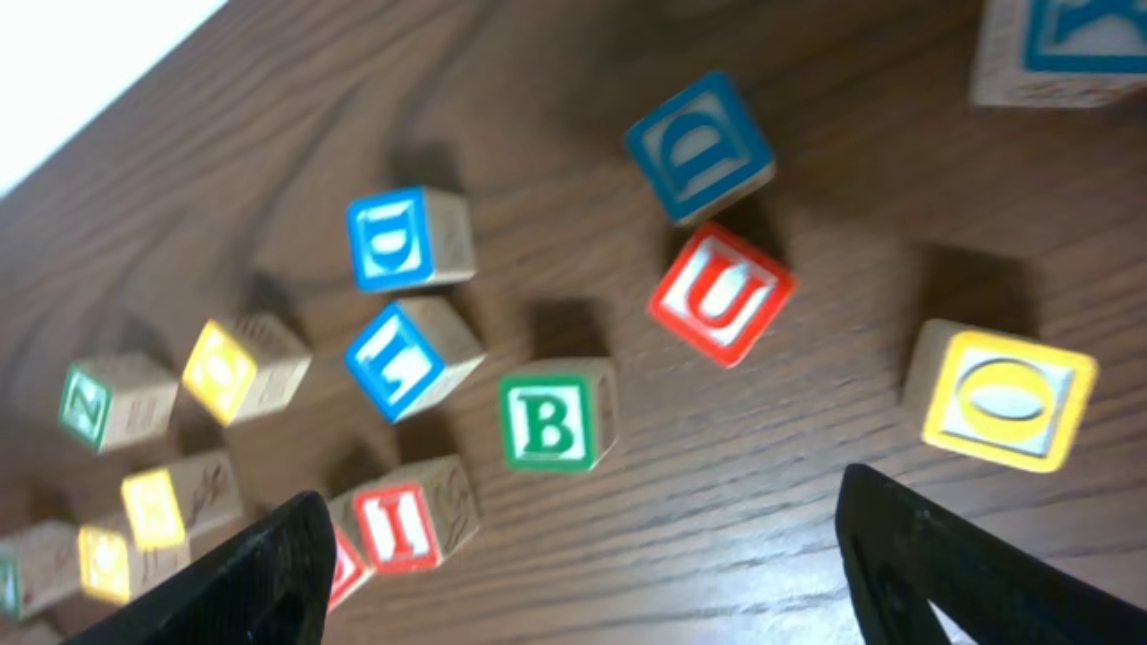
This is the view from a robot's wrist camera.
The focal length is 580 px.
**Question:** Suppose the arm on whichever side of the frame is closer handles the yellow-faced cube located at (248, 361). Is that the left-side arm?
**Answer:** Yes

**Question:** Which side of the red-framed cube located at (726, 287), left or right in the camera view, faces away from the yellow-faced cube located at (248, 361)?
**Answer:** Right

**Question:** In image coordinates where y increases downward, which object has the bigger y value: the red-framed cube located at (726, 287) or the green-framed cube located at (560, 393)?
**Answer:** The green-framed cube

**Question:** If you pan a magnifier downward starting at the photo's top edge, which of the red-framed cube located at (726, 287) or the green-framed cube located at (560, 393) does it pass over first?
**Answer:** The red-framed cube

